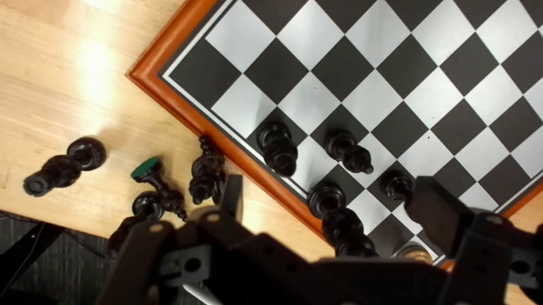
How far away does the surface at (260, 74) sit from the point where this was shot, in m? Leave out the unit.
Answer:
0.258
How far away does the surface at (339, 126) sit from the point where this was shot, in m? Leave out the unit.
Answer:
0.278
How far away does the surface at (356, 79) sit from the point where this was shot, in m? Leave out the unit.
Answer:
0.266
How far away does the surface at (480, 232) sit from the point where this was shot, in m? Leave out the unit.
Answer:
0.106
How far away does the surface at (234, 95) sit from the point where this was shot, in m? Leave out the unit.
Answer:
0.262
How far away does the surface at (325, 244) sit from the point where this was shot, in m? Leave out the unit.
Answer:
0.334
